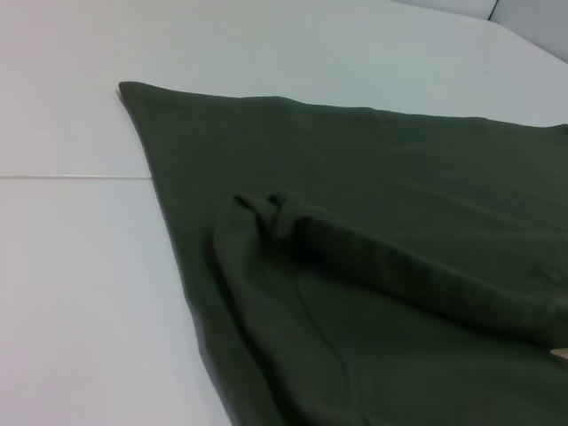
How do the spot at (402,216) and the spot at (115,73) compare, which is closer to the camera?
The spot at (402,216).
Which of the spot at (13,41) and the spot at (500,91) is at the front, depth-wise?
The spot at (13,41).
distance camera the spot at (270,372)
Approx. 0.239 metres.
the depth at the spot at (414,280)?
Approx. 0.299 metres.
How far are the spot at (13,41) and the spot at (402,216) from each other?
Approx. 0.347 metres.
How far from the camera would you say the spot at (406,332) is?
Approx. 0.286 metres.
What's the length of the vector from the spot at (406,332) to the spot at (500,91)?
Approx. 0.525 metres.
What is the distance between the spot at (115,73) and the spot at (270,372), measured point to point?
Approx. 0.316 metres.
